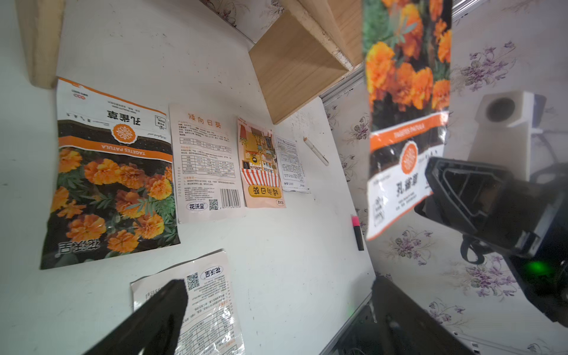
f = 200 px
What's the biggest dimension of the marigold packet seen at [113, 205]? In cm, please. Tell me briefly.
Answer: 17.4 centimetres end to end.
